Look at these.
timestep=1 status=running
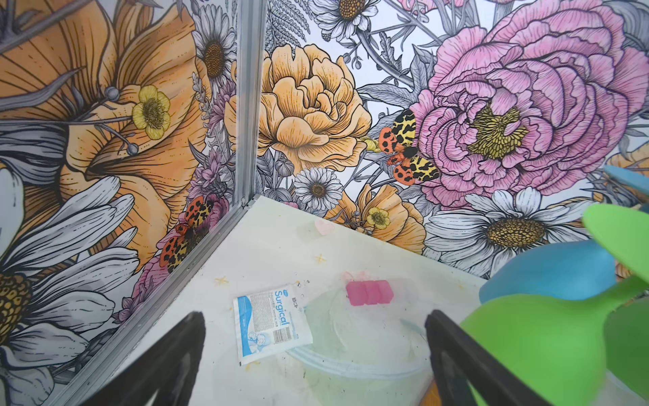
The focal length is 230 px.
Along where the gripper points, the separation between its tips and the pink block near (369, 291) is 251 millimetres.
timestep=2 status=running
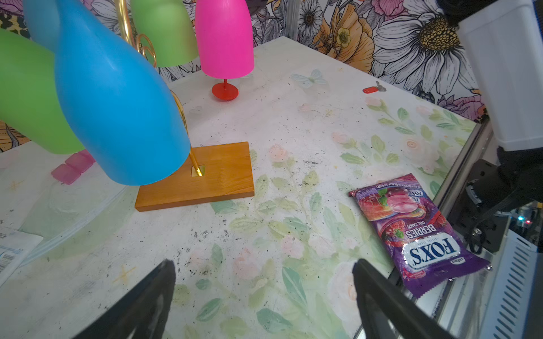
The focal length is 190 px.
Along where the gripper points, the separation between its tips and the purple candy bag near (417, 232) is 162 millimetres.
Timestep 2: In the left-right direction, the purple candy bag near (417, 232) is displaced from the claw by 241 millimetres to the right.
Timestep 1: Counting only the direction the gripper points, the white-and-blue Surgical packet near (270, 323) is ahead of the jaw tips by 180 millimetres.
